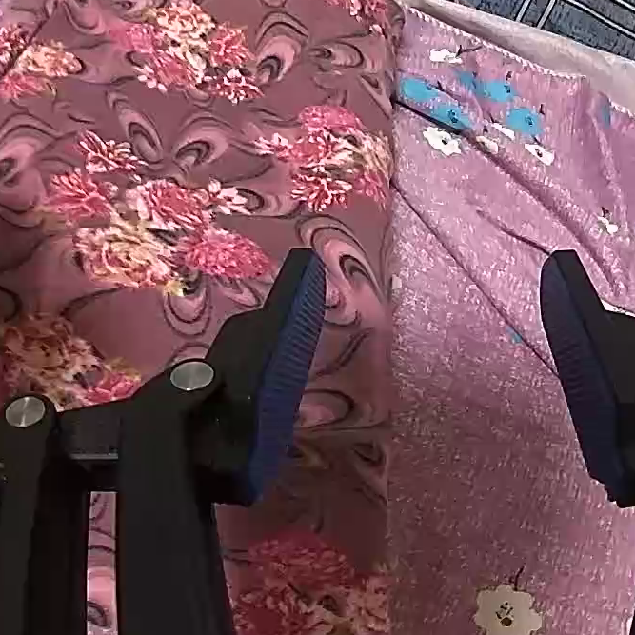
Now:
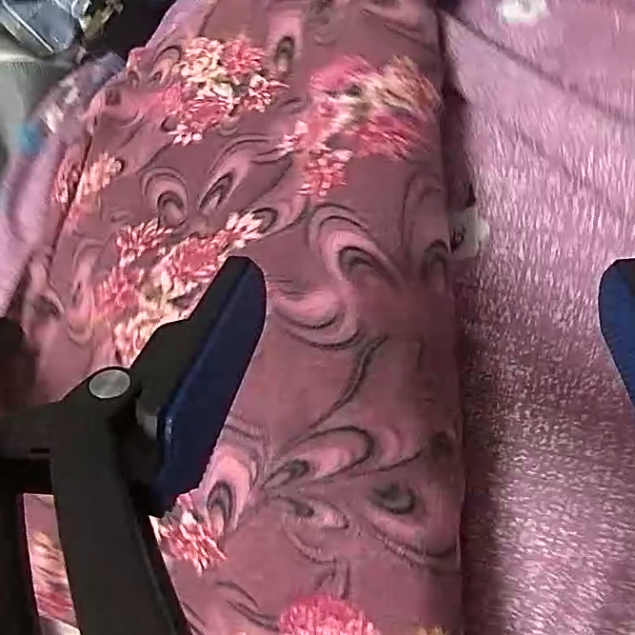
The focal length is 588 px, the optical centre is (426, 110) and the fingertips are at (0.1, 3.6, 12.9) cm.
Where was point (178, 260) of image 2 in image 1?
[156, 195]
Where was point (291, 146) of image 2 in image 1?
[270, 150]
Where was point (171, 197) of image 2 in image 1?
[142, 131]
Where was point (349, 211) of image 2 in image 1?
[349, 230]
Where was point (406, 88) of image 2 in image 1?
[384, 158]
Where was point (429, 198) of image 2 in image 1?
[389, 246]
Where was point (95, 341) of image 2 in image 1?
[45, 231]
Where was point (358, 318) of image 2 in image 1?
[355, 311]
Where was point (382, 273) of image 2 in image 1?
[372, 285]
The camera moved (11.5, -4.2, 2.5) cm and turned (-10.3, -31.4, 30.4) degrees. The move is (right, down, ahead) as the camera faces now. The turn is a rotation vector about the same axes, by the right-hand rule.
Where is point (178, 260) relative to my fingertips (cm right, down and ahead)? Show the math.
In image 1: (156, 195)
Lens distortion: large, but it mostly cancels out here
Without the rotation = (156, 195) rotated by (10.3, 31.4, -30.4) degrees = (529, 121)
Parallax in x = 529 - 178 = 351 px
Pixels from centre = 529 - 426 = 103 px
Depth = (focal length * move right - pixels from centre * move ahead) / parallax = (588 * 11.5 - 103 * 2.5) / 351 = (6762 - 257.5) / 351 = 6504.5 / 351 = 18.5 cm
Right of the camera: about -8.5 cm
Down from the camera: about 5.2 cm
From the fingertips = (right, down, depth) - fingertips = (-8.5, 5.2, 18.5) - (0.1, 3.6, 12.9) = (-8.6, 1.6, 5.6) cm
Between the fingers? no
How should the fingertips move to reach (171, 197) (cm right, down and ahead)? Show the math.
In image 1: (142, 131)
Lens distortion: large, but it mostly cancels out here
Without the rotation = (142, 131) rotated by (10.3, 31.4, -30.4) degrees = (489, 77)
Parallax in x = 489 - 171 = 318 px
Pixels from centre = 489 - 426 = 63 px
Depth = (focal length * move right - pixels from centre * move ahead) / parallax = (588 * 11.5 - 63 * 2.5) / 318 = (6762 - 157.5) / 318 = 6604.5 / 318 = 20.8 cm
Right of the camera: about -9.7 cm
Down from the camera: about 3.3 cm
From the fingertips = (right, down, depth) - fingertips = (-9.7, 3.3, 20.8) - (0.1, 3.6, 12.9) = (-9.8, -0.3, 7.9) cm
Between the fingers? no
